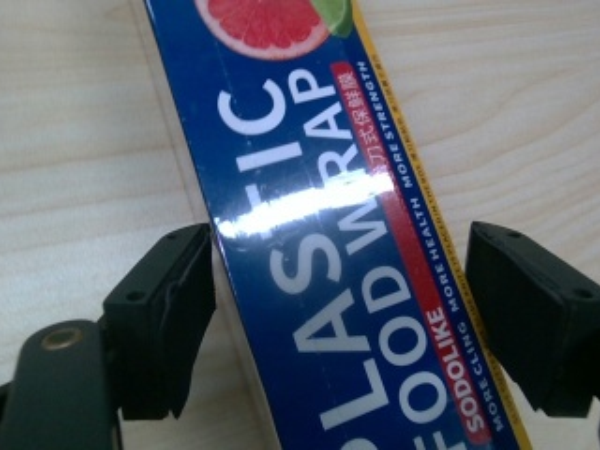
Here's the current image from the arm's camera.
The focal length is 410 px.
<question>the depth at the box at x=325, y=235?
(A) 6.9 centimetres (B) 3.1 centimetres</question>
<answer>A</answer>
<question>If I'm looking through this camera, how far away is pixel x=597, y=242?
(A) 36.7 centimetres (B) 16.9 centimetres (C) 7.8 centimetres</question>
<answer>B</answer>
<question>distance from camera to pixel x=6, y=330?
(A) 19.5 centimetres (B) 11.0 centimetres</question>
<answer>B</answer>
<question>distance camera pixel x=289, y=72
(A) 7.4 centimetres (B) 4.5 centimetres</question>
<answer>A</answer>
